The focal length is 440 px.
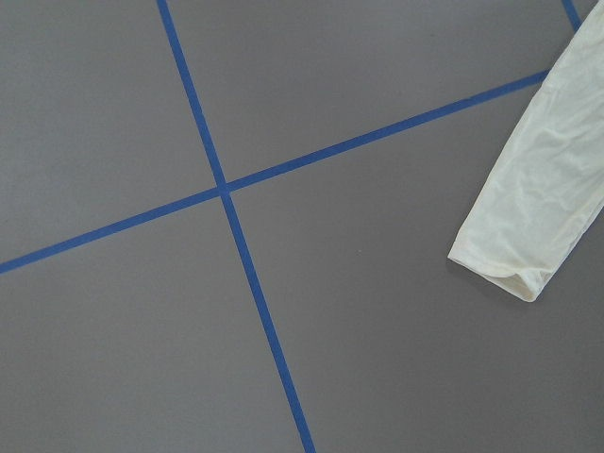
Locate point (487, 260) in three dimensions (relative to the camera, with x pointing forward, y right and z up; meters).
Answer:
(0.431, 0.182, -0.030)

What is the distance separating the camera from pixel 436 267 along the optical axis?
43.7cm

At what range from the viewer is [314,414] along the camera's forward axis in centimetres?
43.0

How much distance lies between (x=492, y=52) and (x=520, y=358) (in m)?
0.31

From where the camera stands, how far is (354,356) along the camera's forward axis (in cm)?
43.3

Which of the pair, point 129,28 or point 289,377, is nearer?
point 289,377

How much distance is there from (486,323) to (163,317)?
32.1 cm

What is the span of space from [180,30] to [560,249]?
0.45 m

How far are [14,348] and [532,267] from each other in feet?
1.73

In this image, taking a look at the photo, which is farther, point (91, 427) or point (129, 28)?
point (129, 28)

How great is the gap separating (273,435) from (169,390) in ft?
0.37

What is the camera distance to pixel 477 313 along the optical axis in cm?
43.1

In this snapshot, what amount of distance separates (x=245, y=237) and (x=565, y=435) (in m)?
0.36

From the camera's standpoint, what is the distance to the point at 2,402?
17.51 inches

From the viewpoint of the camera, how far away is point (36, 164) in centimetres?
46.5

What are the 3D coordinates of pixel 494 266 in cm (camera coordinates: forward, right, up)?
(42.9, 18.8, -3.7)

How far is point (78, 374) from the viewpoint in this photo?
44.4 cm

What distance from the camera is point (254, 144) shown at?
1.498 ft

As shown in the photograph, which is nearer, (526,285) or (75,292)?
(526,285)

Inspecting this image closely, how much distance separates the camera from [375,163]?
17.66 inches

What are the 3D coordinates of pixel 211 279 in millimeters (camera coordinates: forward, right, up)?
(446, -92, -51)
